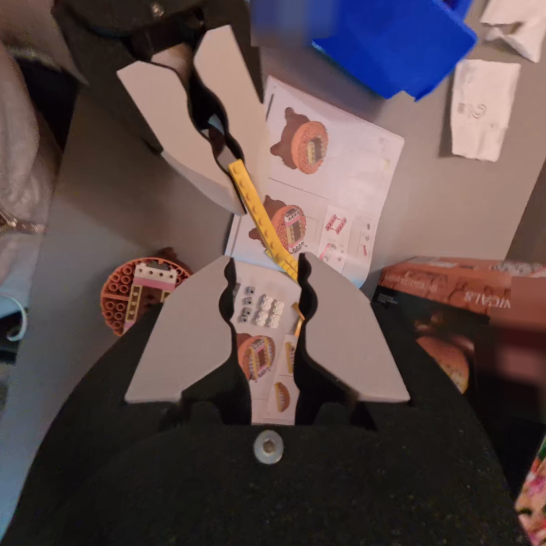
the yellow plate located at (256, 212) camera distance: 15 cm
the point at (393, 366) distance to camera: 7 cm
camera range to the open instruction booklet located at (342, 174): 29 cm
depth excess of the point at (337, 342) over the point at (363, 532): 4 cm
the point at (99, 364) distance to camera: 7 cm
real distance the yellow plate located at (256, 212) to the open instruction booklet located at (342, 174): 19 cm
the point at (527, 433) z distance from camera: 15 cm
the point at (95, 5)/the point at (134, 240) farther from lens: the point at (134, 240)
